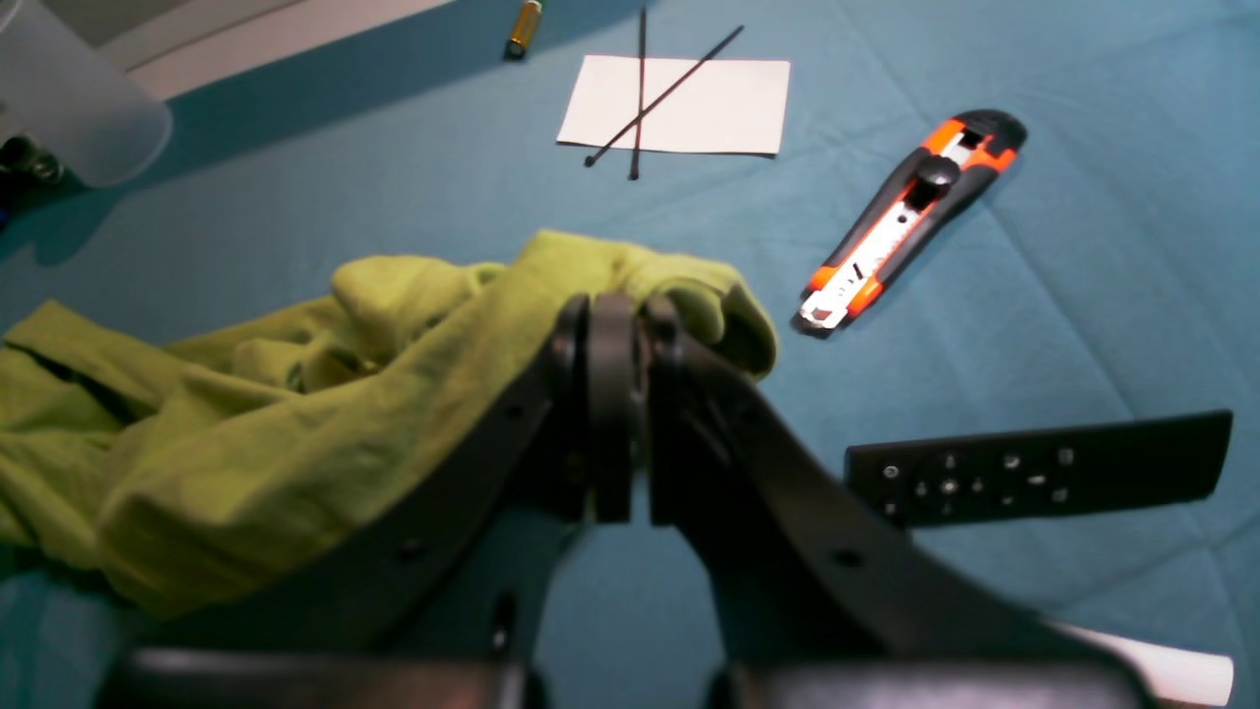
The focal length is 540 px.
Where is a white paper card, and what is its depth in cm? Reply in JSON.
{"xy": [720, 116], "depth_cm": 34.1}
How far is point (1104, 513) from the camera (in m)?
0.225
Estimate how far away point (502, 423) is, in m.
0.078
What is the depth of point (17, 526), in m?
0.241
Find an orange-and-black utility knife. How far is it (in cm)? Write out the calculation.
Pixel: (951, 168)
Edges: (879, 190), (928, 239)
Apparent size = √((928 − 879)² + (239 − 190)²) = 69 px
Real size ≈ 3.7 cm
Depth = focal length × real size / apparent size = 540 × 3.7 / 69 = 29.0 cm
